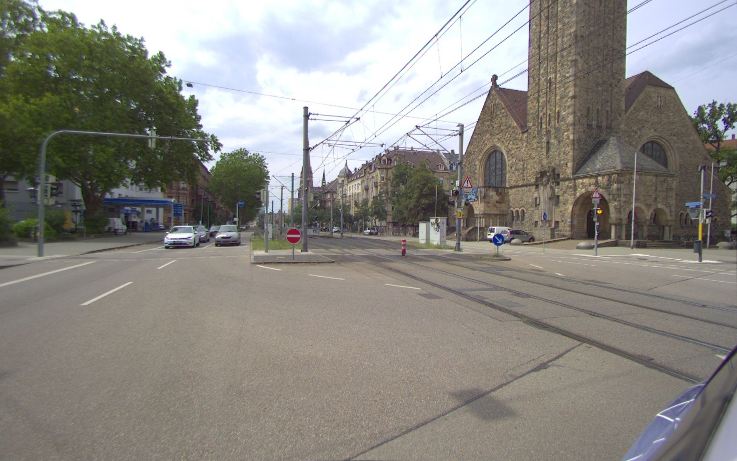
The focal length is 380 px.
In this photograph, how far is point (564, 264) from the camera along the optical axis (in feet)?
51.1

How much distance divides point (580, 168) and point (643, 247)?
10429 mm

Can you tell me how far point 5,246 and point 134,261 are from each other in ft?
39.1

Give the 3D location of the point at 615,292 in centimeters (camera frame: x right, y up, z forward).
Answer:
(574, -147, 869)

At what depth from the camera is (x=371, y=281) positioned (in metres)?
9.97

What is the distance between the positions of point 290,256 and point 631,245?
3122 cm

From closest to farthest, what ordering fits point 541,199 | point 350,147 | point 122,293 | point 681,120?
point 122,293 < point 350,147 < point 541,199 < point 681,120

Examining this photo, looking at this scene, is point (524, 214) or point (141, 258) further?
point (524, 214)

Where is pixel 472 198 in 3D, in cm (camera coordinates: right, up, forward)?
(1462, 361, 5105)

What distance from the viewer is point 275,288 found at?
904 cm

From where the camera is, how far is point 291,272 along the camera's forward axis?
1168 cm

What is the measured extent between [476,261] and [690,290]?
24.2 feet

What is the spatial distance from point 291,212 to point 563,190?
100 feet

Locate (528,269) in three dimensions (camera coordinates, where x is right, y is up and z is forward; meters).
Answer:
(5.90, -1.47, 13.59)

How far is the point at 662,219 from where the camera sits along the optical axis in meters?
36.8

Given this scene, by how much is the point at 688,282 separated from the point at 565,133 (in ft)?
111

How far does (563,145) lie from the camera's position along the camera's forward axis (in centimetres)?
4100

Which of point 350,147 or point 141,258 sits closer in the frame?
point 141,258

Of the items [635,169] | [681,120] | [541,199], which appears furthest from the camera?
[681,120]

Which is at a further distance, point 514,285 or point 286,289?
point 514,285

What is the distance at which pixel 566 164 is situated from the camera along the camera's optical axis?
40.6 meters

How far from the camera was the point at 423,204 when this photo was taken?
6136 cm

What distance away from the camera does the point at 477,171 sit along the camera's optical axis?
185ft
